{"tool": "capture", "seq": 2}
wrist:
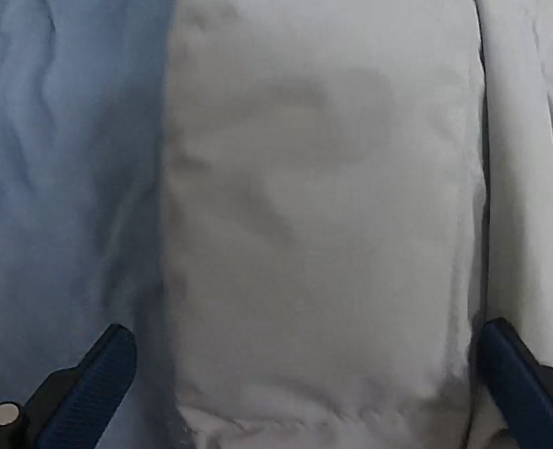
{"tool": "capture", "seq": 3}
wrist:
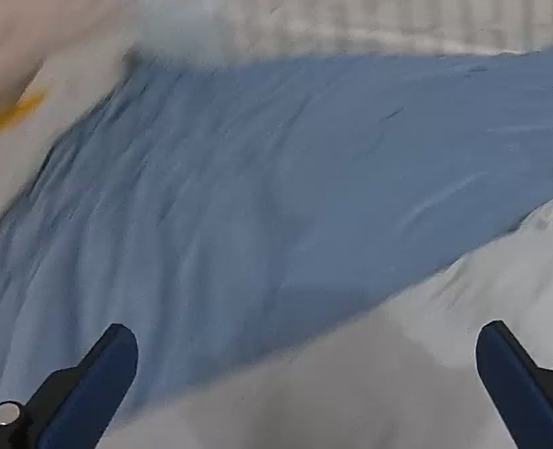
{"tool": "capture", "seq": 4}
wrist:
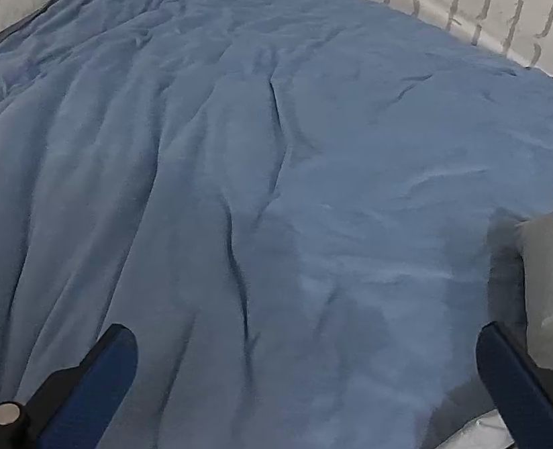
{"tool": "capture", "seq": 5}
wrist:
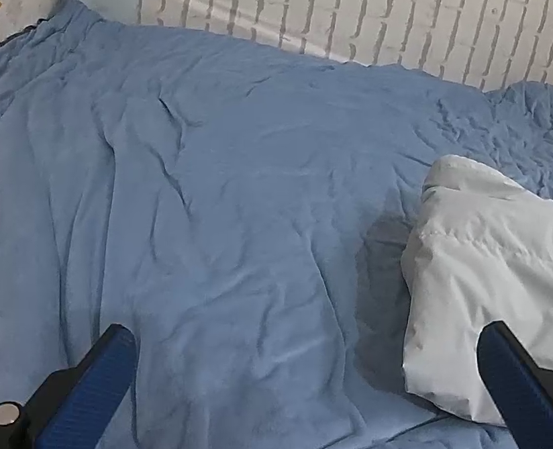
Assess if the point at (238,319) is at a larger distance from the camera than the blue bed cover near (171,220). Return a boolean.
false
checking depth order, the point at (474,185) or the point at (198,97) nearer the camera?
point at (474,185)
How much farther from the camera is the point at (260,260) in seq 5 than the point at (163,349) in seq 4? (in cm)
18.5
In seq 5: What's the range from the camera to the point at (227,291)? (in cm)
37.7
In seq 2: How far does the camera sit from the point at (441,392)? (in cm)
8.9
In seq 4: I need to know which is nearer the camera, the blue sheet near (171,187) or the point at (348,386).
point at (348,386)
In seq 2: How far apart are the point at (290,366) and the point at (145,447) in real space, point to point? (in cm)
6.9
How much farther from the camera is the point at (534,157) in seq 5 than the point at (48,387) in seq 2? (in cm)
76.1
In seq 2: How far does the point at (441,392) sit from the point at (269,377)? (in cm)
4.2
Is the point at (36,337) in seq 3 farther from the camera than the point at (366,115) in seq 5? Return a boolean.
false
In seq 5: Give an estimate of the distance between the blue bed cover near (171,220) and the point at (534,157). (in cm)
84.3
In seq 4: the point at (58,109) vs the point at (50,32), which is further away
point at (50,32)
